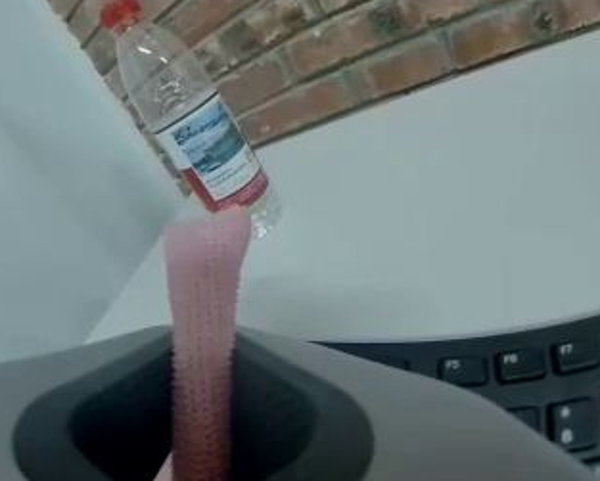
Along the camera's viewing axis, how much farther is the spot at pixel (54, 317) than the pink cloth @ (206, 319)? Round it. Reply in plain English.
Answer:
By about 24 cm.
Identify the one closer to the camera: the spot at pixel (332, 192) or the spot at pixel (330, 114). Reply in plain English.
Answer:
The spot at pixel (332, 192) is closer.
In this photo, does the spot at pixel (353, 299) lie less than 30 cm from the point the shot was taken from?
Answer:
yes
Now determine: the spot at pixel (71, 54) or the spot at pixel (0, 165), which is farther from the camera? Reply in plain English.
Answer:
The spot at pixel (71, 54) sits farther back.
Report the depth value at the spot at pixel (426, 87). Round it. Reply in plain English.
Answer:
Roughly 33 cm.
